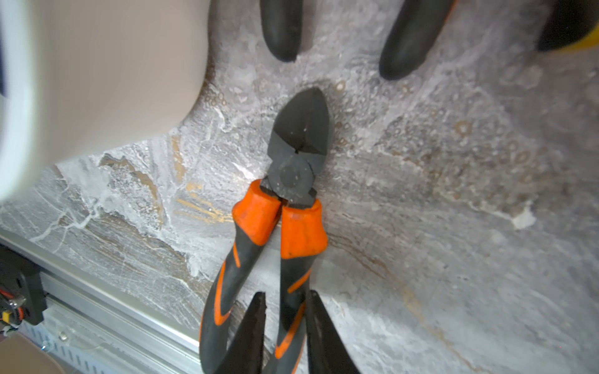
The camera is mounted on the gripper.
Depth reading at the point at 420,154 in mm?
79 mm.
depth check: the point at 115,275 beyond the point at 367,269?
Yes.
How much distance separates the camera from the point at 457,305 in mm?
92 mm.
